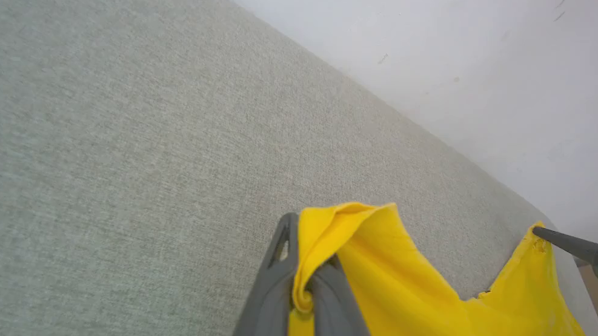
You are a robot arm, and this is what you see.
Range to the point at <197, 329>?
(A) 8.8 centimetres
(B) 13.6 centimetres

B

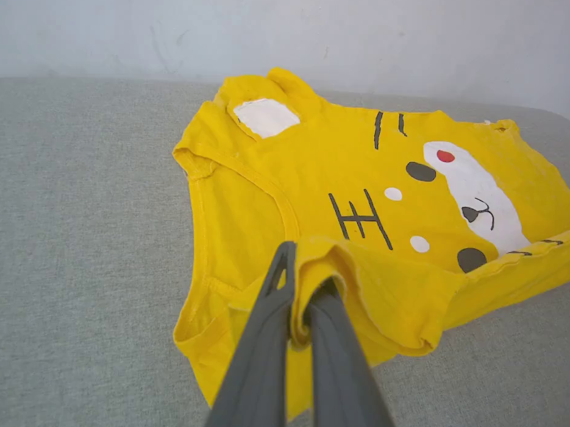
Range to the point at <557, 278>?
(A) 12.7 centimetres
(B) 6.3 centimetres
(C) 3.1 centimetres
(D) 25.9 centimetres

D

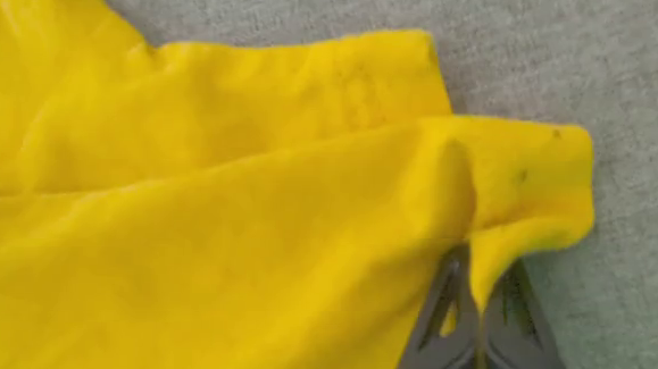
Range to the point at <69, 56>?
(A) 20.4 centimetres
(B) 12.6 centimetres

B

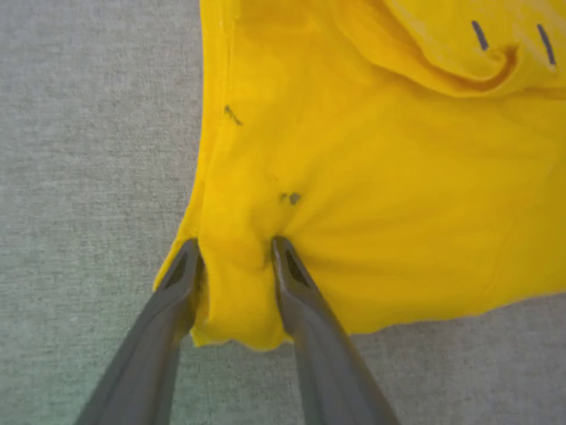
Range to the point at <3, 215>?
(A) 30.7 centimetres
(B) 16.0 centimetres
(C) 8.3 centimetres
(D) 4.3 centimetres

C

